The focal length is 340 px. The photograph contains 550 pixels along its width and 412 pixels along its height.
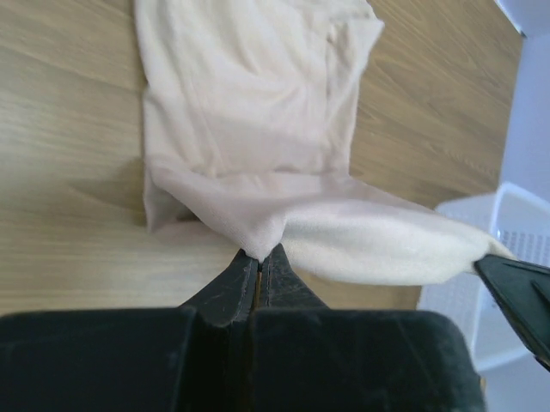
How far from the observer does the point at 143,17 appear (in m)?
0.258

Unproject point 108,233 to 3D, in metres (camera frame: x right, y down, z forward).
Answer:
(-0.132, 0.018, 0.261)

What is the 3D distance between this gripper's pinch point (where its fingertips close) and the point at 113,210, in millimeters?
167

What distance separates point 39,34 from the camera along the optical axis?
8.82 inches

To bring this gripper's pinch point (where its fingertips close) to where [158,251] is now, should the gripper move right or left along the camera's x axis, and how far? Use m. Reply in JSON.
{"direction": "left", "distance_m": 0.095}

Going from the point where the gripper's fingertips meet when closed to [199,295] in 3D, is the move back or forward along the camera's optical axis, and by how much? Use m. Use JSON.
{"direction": "back", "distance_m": 0.063}

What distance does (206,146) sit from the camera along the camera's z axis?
0.302 m

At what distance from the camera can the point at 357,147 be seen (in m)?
0.420

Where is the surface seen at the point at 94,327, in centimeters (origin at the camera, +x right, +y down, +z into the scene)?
(-1.9, 1.2, 3.4)

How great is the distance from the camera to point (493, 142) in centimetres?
65.7

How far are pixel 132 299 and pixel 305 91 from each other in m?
0.266

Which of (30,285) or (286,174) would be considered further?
(286,174)

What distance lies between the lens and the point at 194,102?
0.291 m

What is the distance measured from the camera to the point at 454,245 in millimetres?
213

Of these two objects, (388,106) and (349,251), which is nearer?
(349,251)

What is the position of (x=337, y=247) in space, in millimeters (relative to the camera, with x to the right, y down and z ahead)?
(30, 18, 167)

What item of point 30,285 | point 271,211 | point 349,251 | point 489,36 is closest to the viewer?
point 271,211

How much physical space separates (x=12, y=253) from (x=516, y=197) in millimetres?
602

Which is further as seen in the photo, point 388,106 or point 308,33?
point 388,106

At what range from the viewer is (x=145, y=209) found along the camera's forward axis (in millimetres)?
276

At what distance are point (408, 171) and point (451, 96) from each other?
0.166m

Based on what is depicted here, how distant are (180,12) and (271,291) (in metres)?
0.273

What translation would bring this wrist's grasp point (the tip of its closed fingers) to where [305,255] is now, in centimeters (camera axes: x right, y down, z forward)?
(1.9, 0.5, 1.0)

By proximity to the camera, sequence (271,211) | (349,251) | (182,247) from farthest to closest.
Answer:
(182,247)
(349,251)
(271,211)

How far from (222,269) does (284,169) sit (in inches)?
4.78

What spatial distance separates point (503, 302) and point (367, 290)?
0.786 feet

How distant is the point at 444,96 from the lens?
0.531 m
